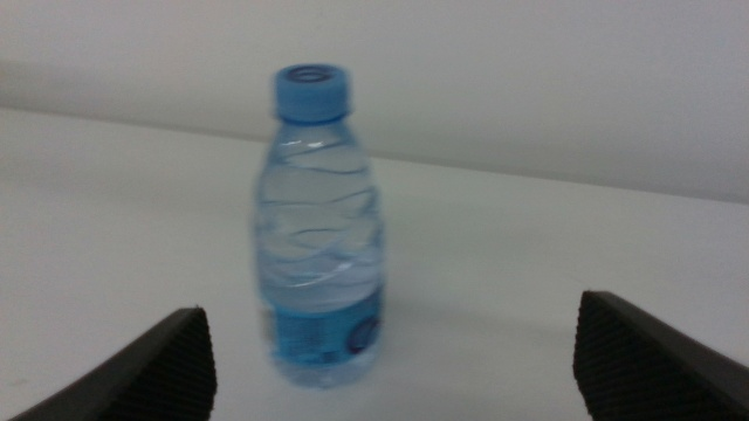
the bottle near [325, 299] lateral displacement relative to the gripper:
3 cm to the left
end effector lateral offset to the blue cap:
3 cm to the left
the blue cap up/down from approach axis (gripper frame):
4 cm up
